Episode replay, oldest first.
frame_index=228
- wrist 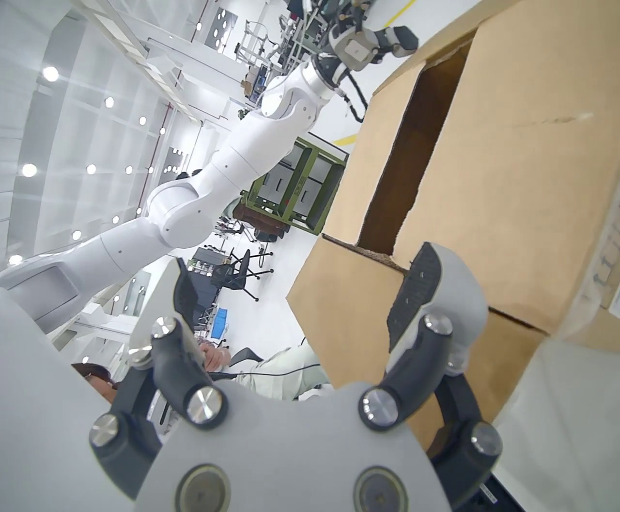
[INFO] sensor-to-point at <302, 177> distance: 1.95 m
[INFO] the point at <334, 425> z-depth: 0.05 m
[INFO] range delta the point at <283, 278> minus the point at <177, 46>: -1.55 m
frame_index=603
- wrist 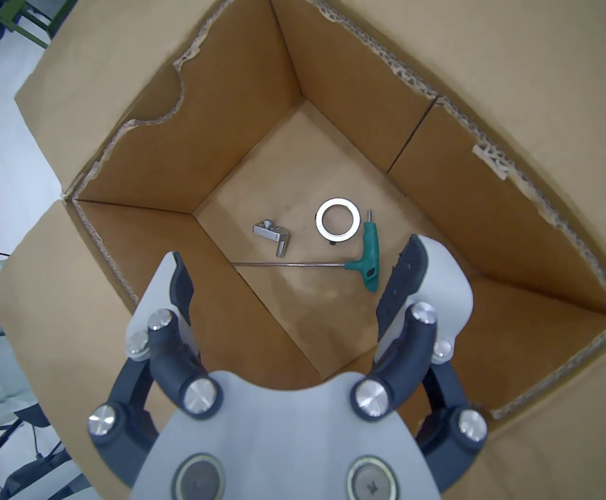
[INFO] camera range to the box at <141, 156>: 0.19 m
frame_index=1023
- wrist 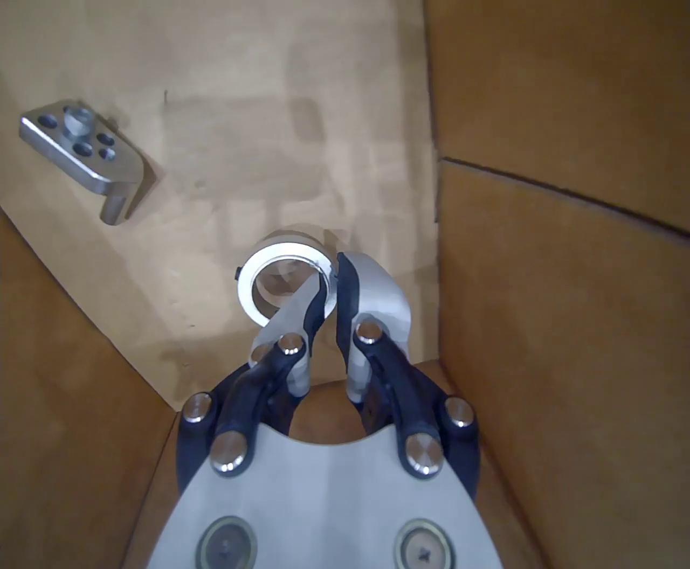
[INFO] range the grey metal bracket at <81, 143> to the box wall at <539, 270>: 0.17 m
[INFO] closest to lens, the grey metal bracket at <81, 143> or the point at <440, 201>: the grey metal bracket at <81, 143>
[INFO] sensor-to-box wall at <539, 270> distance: 0.08 m
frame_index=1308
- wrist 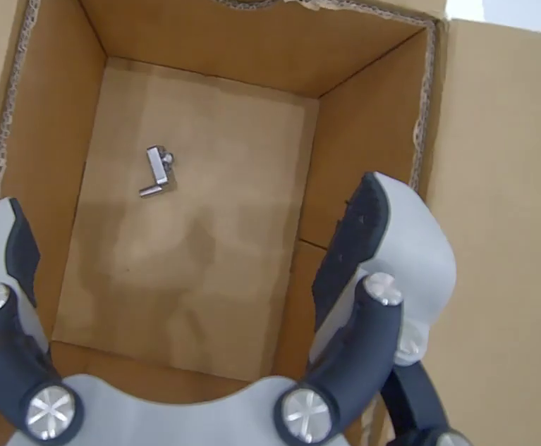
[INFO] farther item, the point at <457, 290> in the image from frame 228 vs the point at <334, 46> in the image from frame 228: the point at <334, 46> in the image from frame 228
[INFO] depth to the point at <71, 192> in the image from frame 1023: 0.12 m
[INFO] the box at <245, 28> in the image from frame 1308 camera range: 0.22 m
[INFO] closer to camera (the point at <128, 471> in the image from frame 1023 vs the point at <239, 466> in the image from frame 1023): the point at <239, 466> in the image from frame 1023
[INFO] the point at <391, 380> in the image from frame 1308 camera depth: 0.09 m
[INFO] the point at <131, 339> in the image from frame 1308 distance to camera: 0.32 m
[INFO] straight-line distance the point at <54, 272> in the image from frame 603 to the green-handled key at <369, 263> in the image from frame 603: 0.28 m
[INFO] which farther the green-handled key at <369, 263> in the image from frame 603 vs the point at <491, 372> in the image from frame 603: the green-handled key at <369, 263> in the image from frame 603
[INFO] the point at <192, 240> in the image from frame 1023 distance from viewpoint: 0.13 m
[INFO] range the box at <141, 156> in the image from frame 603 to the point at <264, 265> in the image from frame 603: 0.17 m
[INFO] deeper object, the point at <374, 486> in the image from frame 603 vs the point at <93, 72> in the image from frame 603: the point at <93, 72> in the image from frame 603
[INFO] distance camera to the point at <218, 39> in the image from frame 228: 4.93 m
